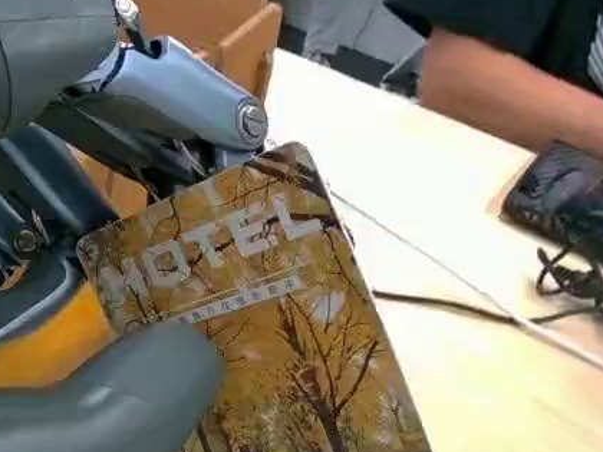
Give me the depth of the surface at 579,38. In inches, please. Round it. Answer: Approximately 23 inches.
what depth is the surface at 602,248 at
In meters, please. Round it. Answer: 0.40 meters, roughly.
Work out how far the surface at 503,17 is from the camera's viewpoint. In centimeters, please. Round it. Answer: 56 centimeters or so.
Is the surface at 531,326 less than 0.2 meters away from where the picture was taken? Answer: Nope.
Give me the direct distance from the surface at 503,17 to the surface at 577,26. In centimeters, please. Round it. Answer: About 7 centimeters apart.
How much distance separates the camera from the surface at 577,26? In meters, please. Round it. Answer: That's 0.57 meters.
